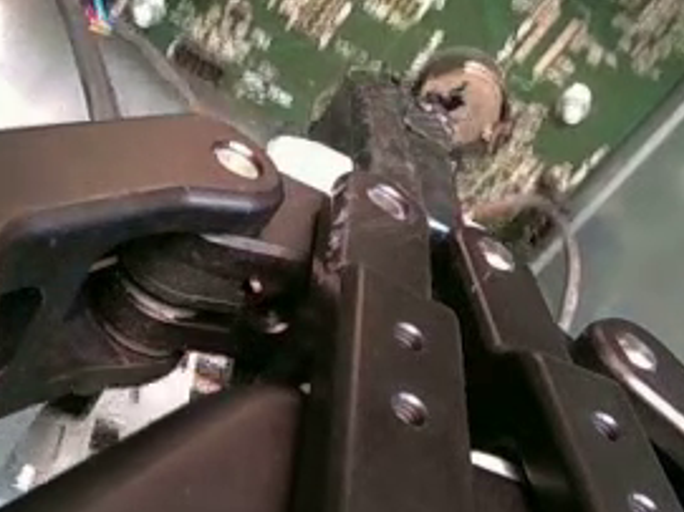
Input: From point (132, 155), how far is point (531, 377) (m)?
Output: ~0.047 m.
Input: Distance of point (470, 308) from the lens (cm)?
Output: ~11.8 cm.
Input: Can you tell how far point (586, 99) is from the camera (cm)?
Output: ~23.4 cm.
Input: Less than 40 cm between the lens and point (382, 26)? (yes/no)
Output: Yes.
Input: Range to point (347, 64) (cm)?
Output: ~22.9 cm.
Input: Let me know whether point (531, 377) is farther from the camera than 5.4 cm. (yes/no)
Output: Yes.
